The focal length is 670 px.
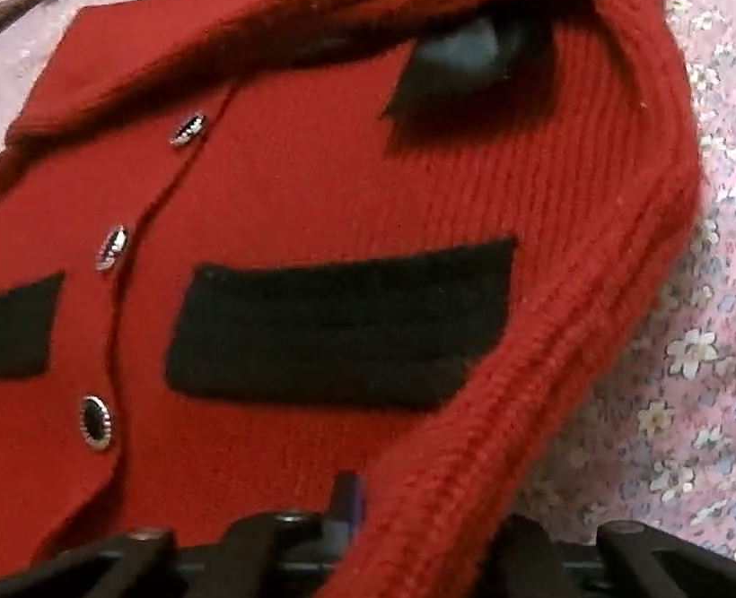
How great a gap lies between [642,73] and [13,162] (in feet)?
1.21

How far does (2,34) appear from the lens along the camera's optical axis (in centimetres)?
84.7

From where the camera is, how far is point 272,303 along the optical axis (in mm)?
206

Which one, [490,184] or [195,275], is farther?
[195,275]

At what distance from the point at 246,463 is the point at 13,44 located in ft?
2.63

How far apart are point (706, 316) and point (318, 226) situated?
121mm

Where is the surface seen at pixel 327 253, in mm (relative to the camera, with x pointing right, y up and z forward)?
(-13, 14, 205)

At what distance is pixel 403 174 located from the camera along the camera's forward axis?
20.9cm

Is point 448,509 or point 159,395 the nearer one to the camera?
point 448,509

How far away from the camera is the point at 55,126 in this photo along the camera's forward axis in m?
0.36

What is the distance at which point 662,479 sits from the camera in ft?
0.47

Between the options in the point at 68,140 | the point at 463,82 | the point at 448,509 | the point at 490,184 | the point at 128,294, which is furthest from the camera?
the point at 68,140

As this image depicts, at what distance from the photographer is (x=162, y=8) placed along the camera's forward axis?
0.38 metres

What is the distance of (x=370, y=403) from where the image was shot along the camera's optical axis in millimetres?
177

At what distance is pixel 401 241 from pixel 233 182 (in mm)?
88

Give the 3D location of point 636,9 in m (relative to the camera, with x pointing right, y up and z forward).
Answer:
(0.085, 0.094, 0.188)

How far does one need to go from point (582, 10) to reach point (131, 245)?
193 millimetres

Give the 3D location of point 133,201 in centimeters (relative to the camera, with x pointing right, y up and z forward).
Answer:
(-10.3, 4.4, 28.0)

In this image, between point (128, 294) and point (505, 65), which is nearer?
point (505, 65)

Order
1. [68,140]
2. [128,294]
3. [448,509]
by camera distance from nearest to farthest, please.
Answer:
1. [448,509]
2. [128,294]
3. [68,140]

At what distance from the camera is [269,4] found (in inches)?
10.85

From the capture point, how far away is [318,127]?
248 millimetres

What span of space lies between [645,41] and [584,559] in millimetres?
154
